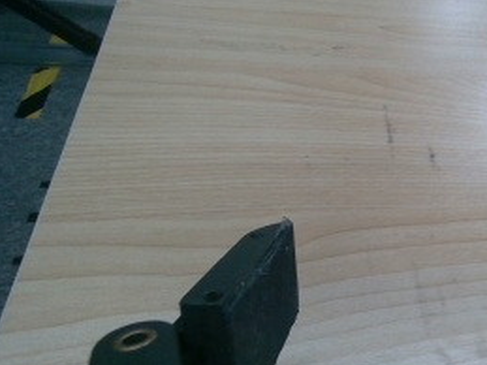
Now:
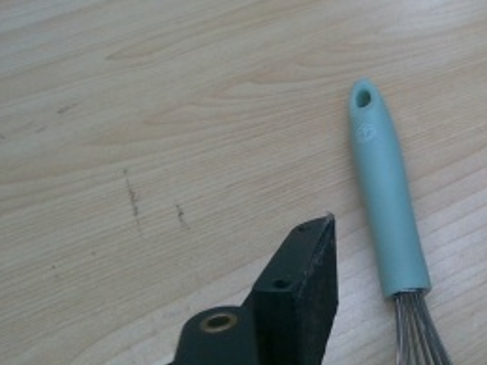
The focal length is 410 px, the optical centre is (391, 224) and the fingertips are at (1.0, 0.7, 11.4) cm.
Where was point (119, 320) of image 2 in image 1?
[361, 223]
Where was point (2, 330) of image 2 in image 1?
[249, 190]
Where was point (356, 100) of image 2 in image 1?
out of view
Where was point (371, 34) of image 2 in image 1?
out of view
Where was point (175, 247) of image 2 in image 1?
[424, 180]
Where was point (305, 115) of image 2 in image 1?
out of view
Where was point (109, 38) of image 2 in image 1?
[384, 15]
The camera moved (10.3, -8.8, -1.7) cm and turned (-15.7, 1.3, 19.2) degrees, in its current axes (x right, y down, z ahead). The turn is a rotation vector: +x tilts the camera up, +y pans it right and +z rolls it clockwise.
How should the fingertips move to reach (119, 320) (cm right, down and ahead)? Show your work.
Match in image 1: (361, 223)
Lens distortion: small
Corrected for the turn = (361, 223) rotated by (15.7, -1.3, -19.2) degrees = (333, 122)
Disparity in x = 333 - 119 = 214 px
Pixels from centre = 333 - 391 = -58 px
Depth = (focal length * move right - pixels from centre * move ahead) / disparity = (410 * 10.3 - (-58) * (-1.7)) / 214 = (4223 - 98.6) / 214 = 4124.4 / 214 = 19.3 cm
Right of the camera: about -13.0 cm
Down from the camera: about 4.6 cm
From the fingertips = (right, down, depth) - fingertips = (-13.0, 4.6, 19.3) - (1.0, 0.7, 11.4) = (-14.0, 3.9, 7.9) cm
Is that point where the fingertips would close? no
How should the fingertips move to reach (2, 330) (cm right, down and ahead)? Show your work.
Match in image 1: (249, 190)
Lens distortion: small
Corrected for the turn = (249, 190) rotated by (15.7, -1.3, -19.2) degrees = (209, 127)
Disparity in x = 209 - 2 = 207 px
Pixels from centre = 209 - 391 = -182 px
Depth = (focal length * move right - pixels from centre * move ahead) / disparity = (410 * 10.3 - (-182) * (-1.7)) / 207 = (4223 - 309.4) / 207 = 3913.6 / 207 = 18.9 cm
Right of the camera: about -18.1 cm
Down from the camera: about 4.9 cm
From the fingertips = (right, down, depth) - fingertips = (-18.1, 4.9, 18.9) - (1.0, 0.7, 11.4) = (-19.1, 4.2, 7.5) cm
Is that point where the fingertips would close? no
